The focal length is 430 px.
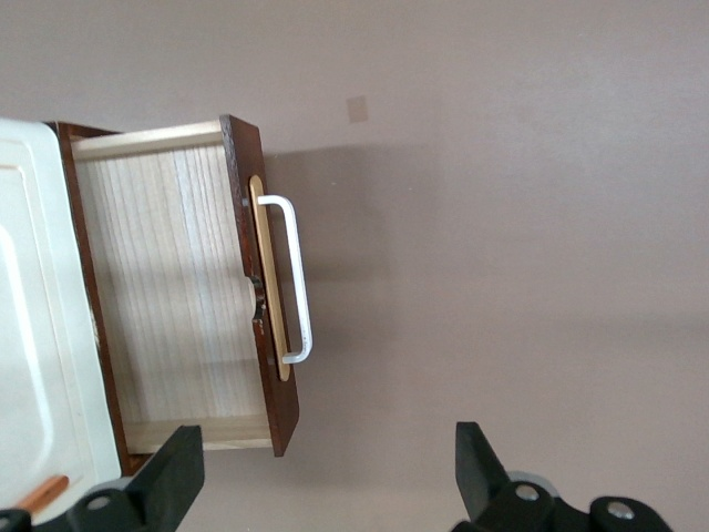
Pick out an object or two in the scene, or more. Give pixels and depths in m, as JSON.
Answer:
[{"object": "copper-coloured bar", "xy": [44, 493], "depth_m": 0.343}, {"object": "drawer", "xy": [166, 288], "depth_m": 0.451}]

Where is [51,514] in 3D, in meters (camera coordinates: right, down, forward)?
(-0.245, 0.195, 0.344)

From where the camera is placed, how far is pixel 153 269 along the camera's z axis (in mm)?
446

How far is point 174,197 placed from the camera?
0.426m

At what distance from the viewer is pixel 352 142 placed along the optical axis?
52.4cm

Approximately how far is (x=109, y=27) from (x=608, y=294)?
27.66 inches

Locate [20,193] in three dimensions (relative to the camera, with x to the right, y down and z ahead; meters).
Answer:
(-0.267, -0.062, 0.338)

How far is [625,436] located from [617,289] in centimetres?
19.7

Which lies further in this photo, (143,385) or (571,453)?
(571,453)

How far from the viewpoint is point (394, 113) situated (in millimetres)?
509

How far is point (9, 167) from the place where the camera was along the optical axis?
33.0cm

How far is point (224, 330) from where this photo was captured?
0.456 metres

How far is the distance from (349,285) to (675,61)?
43.7cm

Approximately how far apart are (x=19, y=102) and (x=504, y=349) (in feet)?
2.380

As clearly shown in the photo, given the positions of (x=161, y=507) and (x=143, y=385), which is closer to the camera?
(x=161, y=507)

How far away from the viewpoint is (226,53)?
1.717 feet

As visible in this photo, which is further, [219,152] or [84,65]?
[84,65]

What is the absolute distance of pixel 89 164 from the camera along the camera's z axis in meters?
0.404
